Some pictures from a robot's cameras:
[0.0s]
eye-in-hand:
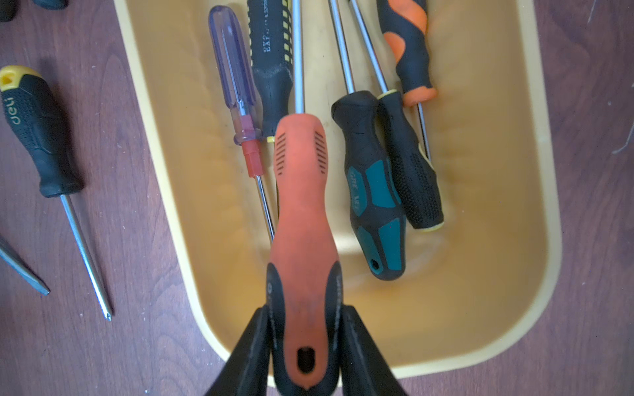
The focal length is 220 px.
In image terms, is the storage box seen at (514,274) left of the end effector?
No
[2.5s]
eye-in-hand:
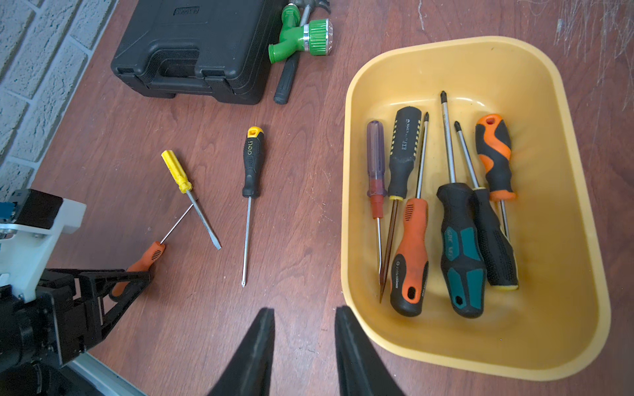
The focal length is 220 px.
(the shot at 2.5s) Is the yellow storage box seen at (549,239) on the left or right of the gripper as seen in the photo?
Right
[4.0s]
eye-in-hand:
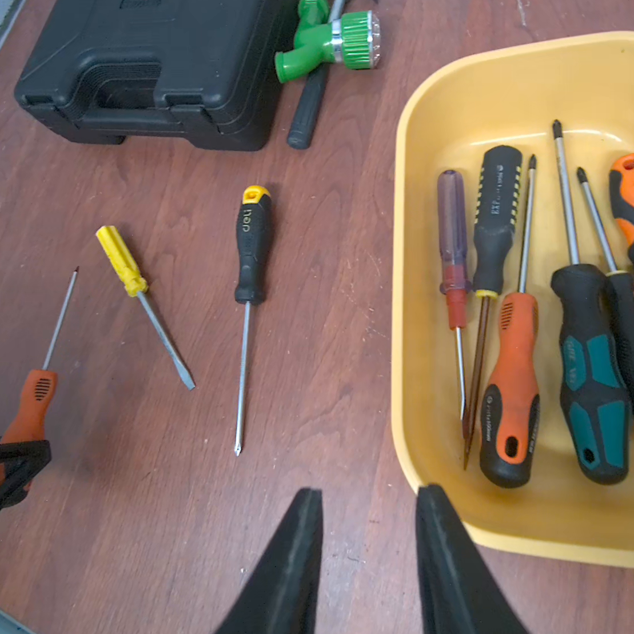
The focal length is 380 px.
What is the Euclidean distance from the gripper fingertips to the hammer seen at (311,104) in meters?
0.307 m
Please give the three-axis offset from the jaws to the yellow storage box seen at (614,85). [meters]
Right: 0.143 m, up: 0.089 m and forward: 0.196 m
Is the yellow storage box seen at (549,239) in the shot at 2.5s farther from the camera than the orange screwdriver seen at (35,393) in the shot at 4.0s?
No
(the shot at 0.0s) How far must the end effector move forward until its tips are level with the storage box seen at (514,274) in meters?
0.016 m
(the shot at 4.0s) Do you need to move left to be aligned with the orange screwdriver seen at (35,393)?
Yes
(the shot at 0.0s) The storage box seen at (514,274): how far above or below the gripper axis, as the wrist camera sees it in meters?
Up: 0.010 m
